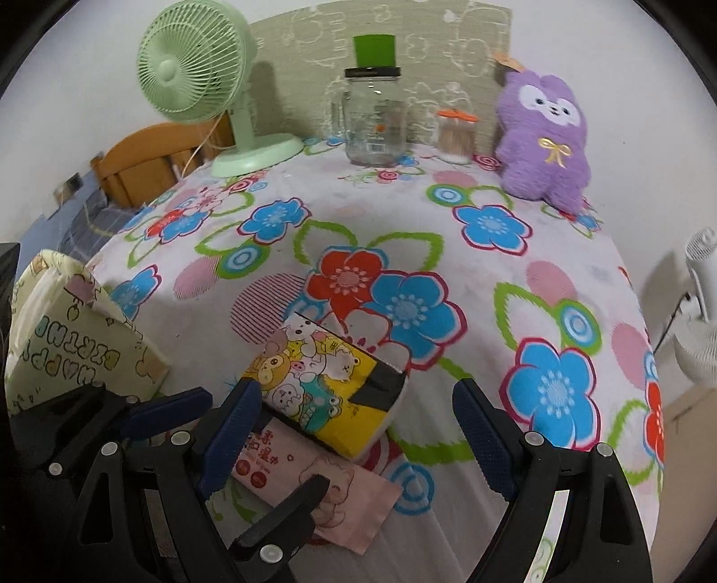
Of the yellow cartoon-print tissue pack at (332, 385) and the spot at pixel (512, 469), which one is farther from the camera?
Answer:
the yellow cartoon-print tissue pack at (332, 385)
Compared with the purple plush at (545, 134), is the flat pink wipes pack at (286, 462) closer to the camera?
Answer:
yes
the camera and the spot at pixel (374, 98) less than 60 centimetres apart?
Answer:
yes
